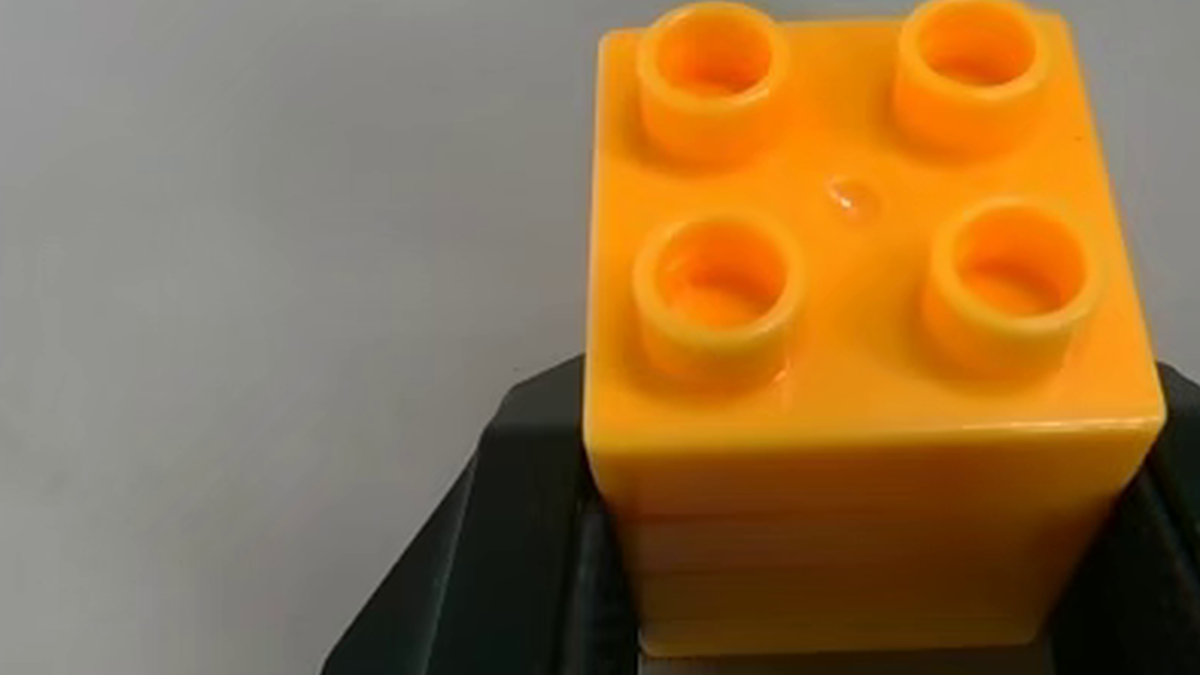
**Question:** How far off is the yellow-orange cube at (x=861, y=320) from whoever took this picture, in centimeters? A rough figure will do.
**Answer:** 7 centimeters

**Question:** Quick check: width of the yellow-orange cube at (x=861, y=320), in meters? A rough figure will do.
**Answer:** 0.03 meters

